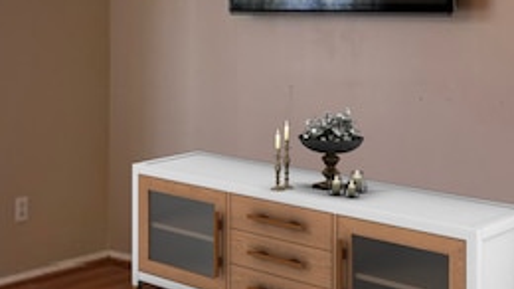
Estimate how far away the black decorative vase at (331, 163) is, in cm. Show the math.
Edge pixels: (298, 139), (363, 139)
True span: about 29.6 cm
Apparent span = 363 - 298 = 65 px
Focal length: about 930 px
Depth = focal length * true span / apparent span = 930 * 29.6 / 65 = 423.5 cm
